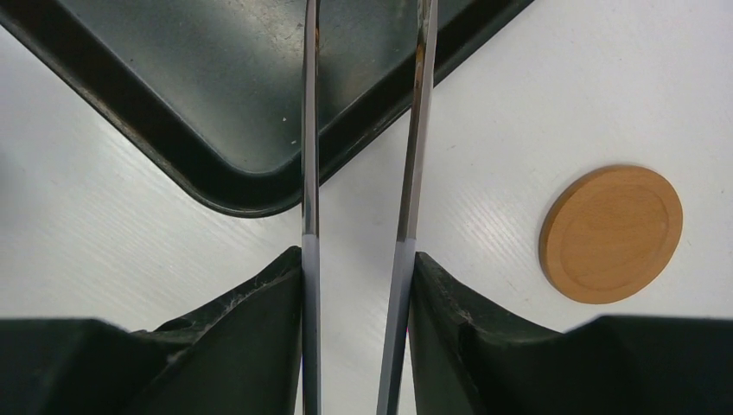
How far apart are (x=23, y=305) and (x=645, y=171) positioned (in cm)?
35.2

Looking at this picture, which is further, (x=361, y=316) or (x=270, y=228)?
(x=361, y=316)

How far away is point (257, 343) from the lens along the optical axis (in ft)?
0.236

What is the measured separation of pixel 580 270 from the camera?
0.228 meters

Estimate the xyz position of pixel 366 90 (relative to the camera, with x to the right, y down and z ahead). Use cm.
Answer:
(0.2, -5.7, 18.3)

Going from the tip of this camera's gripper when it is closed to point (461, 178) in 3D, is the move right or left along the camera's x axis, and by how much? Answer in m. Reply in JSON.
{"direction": "right", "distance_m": 0.056}

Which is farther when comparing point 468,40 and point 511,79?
point 511,79

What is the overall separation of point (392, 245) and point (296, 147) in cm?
7.6

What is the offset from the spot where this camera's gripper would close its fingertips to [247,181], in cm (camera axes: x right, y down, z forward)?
(-5.6, -3.1, 3.8)

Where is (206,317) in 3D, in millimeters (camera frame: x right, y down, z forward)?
(-32, 23, 75)

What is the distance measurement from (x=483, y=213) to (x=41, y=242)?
23.5 cm

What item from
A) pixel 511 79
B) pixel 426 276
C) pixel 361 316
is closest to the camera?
pixel 426 276

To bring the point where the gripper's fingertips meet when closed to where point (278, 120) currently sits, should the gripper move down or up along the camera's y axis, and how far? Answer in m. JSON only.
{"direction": "up", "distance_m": 0.060}

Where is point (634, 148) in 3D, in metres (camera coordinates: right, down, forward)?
(0.156, -0.033, 0.212)

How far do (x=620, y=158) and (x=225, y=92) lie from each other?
218 millimetres

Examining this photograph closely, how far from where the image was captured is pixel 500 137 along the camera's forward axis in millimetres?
200

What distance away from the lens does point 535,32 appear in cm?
18.5

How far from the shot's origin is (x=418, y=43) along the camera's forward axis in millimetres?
167

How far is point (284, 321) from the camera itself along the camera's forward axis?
0.316 ft

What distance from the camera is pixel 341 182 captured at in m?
0.197

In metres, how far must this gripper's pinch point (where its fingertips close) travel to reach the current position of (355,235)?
0.059

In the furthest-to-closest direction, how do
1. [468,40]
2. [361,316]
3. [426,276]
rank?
1. [361,316]
2. [468,40]
3. [426,276]

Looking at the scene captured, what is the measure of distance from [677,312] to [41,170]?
390 mm

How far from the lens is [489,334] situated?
0.061m

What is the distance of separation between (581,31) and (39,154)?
27.3cm

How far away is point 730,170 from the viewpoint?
0.736 ft

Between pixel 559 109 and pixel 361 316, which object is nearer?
pixel 559 109
